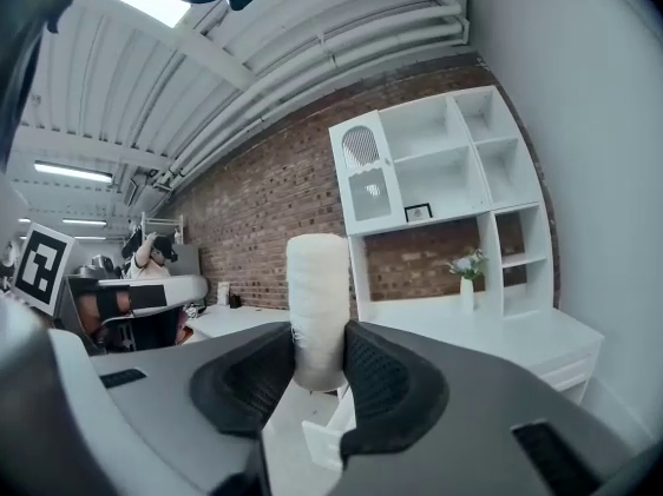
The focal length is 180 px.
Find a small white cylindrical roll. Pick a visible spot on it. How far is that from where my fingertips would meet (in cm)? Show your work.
Where the fingertips would meet: at (310, 314), depth ≈ 10.7 cm
Small white cylindrical roll: at (316, 303), depth ≈ 9.7 cm
Ahead = object depth − fingertip depth = 9.7 − 10.7 = -1.0 cm
Right of the fingertips ≈ 0.4 cm
Down from the fingertips ≈ -1.2 cm
Total distance = √(ahead² + right² + down²) = √((-1.0)² + 0.4² + (-1.2)²) = 1.6 cm
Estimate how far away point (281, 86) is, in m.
1.238
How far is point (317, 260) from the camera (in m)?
0.099
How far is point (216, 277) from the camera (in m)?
1.935
